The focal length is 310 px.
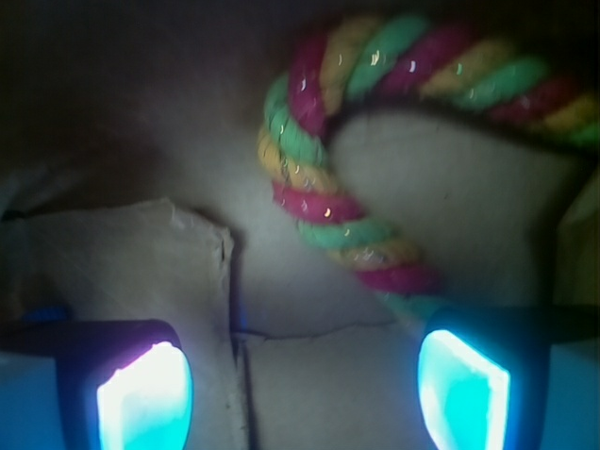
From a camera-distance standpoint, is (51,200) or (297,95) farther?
(51,200)

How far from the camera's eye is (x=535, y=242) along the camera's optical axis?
95mm

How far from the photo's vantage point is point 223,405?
11.2 cm

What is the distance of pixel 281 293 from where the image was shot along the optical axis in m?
0.11

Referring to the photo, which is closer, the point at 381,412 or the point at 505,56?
the point at 505,56

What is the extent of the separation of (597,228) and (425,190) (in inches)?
1.91

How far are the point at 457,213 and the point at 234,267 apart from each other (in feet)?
0.25

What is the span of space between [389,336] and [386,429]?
3.4 centimetres

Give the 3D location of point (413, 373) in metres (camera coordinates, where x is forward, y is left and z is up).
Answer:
(0.105, -0.039, -0.050)

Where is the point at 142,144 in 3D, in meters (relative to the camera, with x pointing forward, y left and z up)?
(0.103, 0.054, 0.028)

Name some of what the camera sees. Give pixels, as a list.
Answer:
- rope (330, 191)

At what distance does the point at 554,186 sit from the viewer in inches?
3.69

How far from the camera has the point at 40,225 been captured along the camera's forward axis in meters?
0.12

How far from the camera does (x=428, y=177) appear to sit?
100mm

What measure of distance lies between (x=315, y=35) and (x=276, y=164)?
0.03 meters

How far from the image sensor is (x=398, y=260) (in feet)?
0.29

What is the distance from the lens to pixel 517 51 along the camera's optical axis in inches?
2.89
